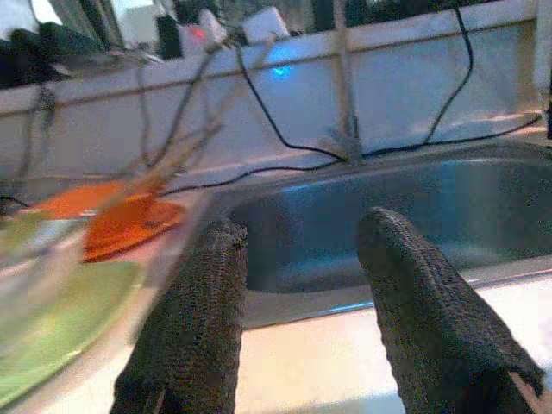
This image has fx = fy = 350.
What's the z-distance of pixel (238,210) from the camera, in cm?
53.5
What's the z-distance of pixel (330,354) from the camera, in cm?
19.3
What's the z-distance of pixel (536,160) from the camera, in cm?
49.4
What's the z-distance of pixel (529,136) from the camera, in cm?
60.1
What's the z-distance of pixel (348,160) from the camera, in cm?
63.3
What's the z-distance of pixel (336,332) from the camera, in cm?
20.9
